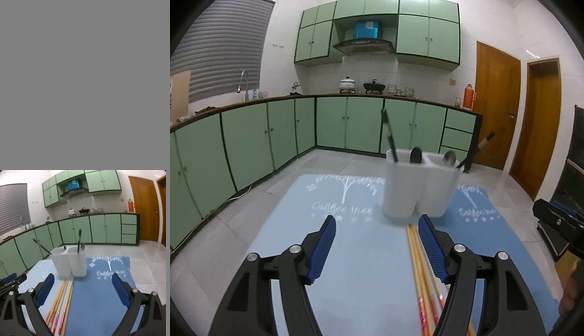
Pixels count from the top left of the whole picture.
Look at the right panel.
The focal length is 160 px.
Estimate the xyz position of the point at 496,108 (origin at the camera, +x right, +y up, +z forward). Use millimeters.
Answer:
(1858, 1059, 1792)

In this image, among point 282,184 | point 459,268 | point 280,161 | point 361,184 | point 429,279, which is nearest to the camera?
point 459,268

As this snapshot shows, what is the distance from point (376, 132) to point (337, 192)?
5.343ft

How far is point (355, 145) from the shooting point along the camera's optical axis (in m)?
2.04

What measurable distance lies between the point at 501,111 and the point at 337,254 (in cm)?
279.9

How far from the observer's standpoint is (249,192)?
3.599ft

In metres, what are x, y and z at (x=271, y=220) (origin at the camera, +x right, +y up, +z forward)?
(-0.219, -0.092, 0.265)

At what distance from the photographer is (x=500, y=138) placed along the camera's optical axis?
6.478 feet

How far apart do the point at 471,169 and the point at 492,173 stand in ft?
1.33

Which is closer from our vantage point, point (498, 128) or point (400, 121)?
point (400, 121)

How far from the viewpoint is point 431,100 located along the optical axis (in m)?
2.03

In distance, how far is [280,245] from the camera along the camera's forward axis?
219mm

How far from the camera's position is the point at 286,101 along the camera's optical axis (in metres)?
1.34

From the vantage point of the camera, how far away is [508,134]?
6.219 feet

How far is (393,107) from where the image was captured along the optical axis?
1713 mm

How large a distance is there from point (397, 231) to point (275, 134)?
1.55m

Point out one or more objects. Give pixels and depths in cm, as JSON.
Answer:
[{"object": "white utensil holder", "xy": [420, 186], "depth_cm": 29.0}, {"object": "light blue mat", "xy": [350, 258], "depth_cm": 22.5}]
